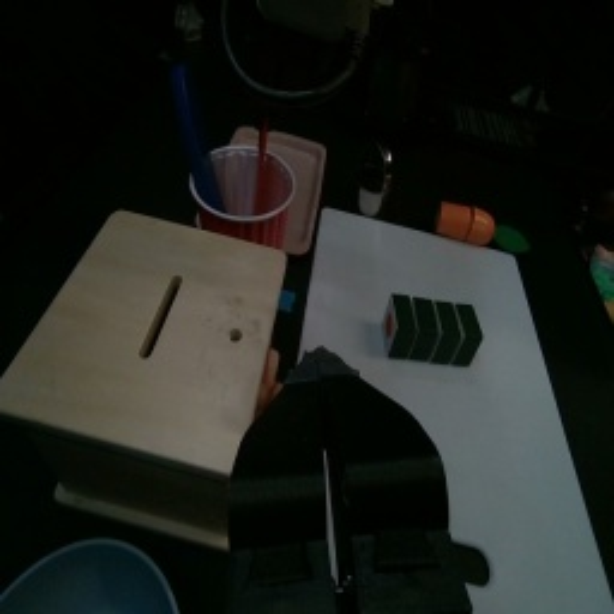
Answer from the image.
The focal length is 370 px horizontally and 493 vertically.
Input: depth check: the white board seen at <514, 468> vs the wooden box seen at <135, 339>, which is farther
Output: white board
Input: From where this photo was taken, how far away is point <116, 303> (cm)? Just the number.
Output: 25.5
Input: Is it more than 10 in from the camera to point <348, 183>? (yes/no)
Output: yes
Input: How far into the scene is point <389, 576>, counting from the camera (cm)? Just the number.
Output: 6.8
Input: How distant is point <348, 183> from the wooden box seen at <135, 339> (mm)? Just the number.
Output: 431
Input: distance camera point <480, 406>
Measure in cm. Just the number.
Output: 38.8
